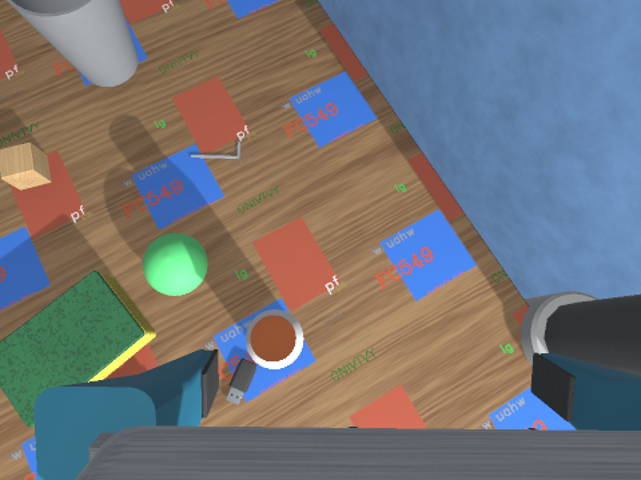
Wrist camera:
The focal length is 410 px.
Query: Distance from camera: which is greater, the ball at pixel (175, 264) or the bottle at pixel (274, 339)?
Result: the ball
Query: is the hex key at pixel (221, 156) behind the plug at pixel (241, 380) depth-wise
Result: yes
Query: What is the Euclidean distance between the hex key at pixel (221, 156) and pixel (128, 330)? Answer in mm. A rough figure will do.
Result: about 193 mm
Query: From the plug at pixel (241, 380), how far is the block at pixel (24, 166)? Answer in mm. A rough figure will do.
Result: about 287 mm
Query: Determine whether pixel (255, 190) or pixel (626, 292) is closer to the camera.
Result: pixel (255, 190)
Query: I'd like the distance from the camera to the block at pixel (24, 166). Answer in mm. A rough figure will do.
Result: about 369 mm
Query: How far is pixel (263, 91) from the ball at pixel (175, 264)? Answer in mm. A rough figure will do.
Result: about 223 mm
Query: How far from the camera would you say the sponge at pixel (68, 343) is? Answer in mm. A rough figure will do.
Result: about 327 mm
